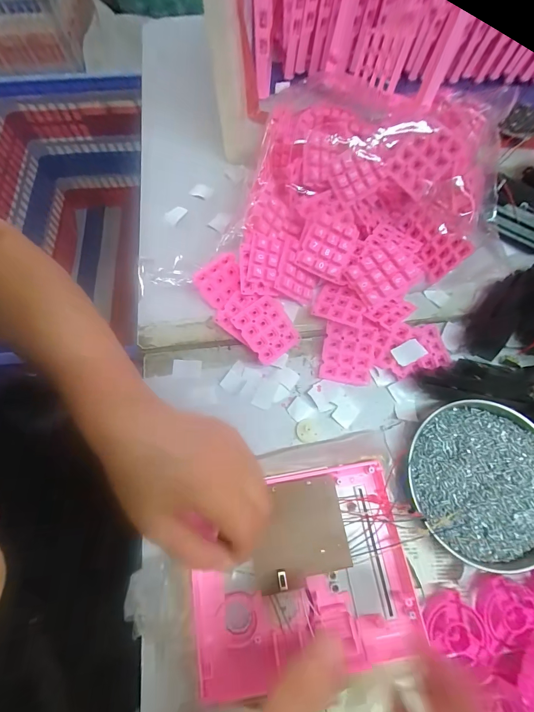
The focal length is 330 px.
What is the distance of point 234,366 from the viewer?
1.122 feet

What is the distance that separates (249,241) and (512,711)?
17.18 inches

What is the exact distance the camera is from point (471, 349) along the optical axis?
335 mm

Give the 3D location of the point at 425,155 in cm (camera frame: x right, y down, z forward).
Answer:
(15.7, -19.8, 32.4)

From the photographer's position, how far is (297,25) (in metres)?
0.42

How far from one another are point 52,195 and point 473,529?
1.45 metres

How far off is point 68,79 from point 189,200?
2.870ft

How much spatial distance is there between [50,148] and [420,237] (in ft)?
3.98

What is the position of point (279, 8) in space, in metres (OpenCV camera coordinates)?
(0.016, -0.445, 0.420)

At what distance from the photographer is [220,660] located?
0.23 meters

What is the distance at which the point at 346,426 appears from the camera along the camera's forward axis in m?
0.33

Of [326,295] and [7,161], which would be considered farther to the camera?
[7,161]

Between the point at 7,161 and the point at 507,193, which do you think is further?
the point at 7,161

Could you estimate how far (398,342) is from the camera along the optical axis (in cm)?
33.3

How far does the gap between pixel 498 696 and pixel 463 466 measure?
16.1 centimetres

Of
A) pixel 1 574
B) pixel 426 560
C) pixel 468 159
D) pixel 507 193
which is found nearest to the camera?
pixel 1 574

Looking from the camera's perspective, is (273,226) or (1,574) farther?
(273,226)

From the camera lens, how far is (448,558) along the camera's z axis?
285 millimetres

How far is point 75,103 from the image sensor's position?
91.7 cm

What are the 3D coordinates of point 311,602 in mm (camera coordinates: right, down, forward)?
(34, 187, 248)

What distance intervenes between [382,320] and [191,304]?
0.20 metres

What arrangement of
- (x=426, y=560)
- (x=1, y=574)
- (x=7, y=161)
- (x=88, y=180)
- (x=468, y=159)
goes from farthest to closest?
(x=88, y=180) > (x=7, y=161) > (x=468, y=159) > (x=426, y=560) > (x=1, y=574)

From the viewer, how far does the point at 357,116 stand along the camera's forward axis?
35.9cm
